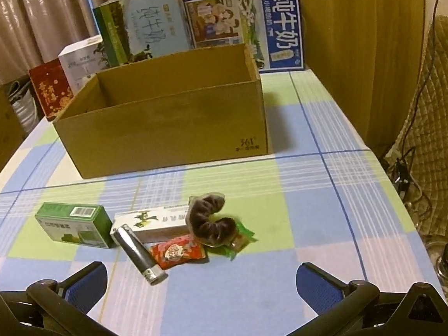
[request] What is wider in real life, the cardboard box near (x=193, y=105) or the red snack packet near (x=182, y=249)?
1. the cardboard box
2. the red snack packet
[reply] 1. the cardboard box
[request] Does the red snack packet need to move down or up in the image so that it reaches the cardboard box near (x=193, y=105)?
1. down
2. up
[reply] 2. up
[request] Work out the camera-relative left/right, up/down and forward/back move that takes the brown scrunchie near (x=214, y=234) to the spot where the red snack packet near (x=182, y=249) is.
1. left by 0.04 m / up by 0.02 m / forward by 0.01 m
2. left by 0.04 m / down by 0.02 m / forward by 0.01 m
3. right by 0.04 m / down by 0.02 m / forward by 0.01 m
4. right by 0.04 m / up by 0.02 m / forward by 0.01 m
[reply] 2. left by 0.04 m / down by 0.02 m / forward by 0.01 m
